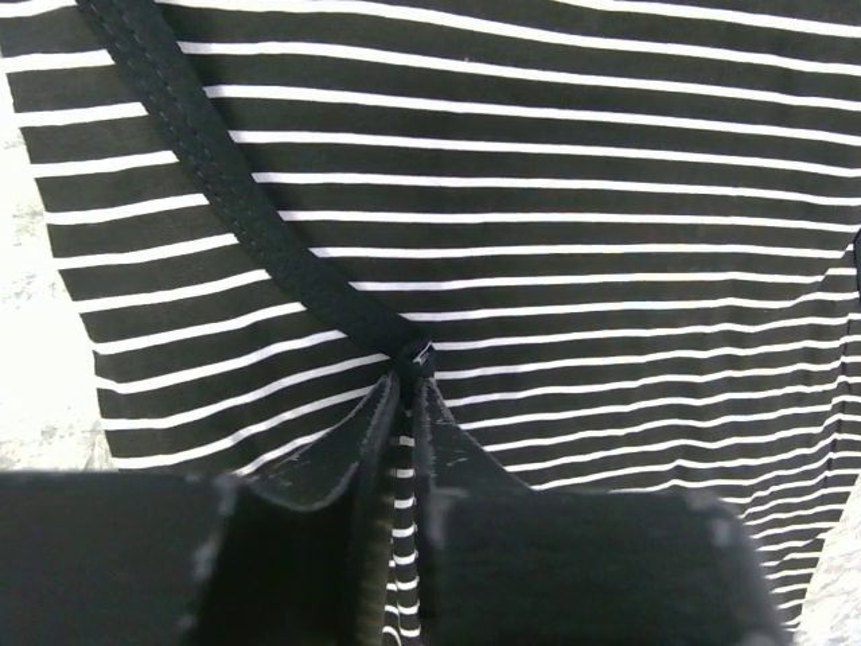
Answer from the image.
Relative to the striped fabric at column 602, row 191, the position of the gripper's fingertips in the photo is lower.
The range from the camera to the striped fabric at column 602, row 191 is 151 millimeters.
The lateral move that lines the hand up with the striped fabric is 55 millimeters to the right.
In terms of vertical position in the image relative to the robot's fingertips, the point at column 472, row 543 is further down.
